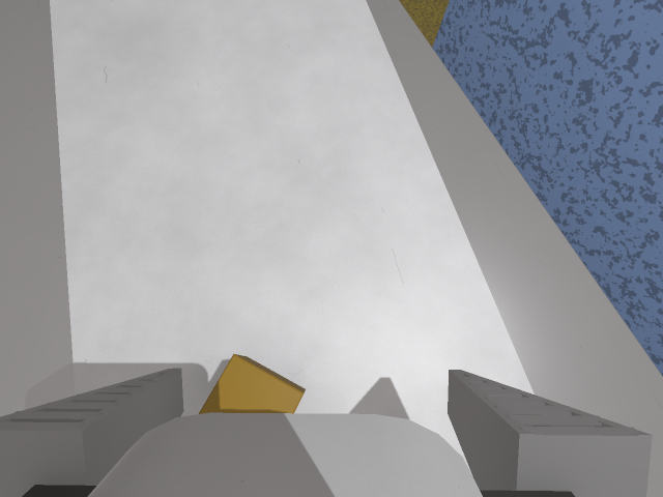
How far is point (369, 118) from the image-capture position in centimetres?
24.9

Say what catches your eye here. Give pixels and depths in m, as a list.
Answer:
- block (252, 389): 0.157 m

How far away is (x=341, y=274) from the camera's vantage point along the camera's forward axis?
213 millimetres

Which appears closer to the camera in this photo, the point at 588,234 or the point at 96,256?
the point at 96,256

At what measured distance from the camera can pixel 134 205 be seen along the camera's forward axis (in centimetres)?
22.1

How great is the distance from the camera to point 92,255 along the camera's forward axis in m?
0.210

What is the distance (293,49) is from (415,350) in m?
0.226

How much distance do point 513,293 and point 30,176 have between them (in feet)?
0.993

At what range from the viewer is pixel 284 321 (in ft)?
0.665

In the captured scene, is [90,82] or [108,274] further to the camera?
[90,82]

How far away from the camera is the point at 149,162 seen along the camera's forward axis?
231mm

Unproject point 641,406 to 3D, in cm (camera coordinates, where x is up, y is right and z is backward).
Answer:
(-8.6, 16.9, -19.7)

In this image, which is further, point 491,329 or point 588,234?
point 588,234

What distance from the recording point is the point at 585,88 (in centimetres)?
48.6

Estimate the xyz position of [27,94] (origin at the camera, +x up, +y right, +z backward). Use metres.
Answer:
(0.103, -0.204, -0.243)

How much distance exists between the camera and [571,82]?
0.501 metres

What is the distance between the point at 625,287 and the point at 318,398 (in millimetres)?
579

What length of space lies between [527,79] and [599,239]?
0.272m
